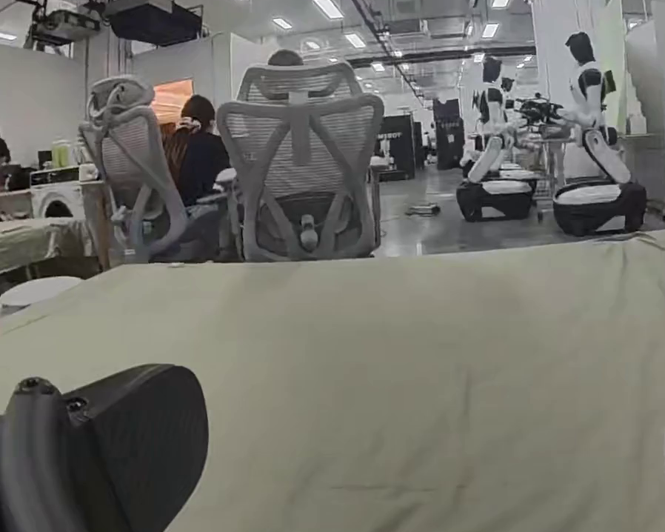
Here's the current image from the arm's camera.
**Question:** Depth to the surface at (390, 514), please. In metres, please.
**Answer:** 0.32

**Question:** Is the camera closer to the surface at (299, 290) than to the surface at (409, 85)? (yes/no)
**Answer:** yes

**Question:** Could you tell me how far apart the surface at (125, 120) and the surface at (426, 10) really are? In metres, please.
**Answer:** 7.32

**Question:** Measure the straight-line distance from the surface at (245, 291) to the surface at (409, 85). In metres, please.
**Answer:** 6.74

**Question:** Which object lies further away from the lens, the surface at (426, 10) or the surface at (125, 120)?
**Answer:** surface at (426, 10)

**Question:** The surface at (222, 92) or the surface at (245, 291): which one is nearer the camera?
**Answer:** surface at (245, 291)

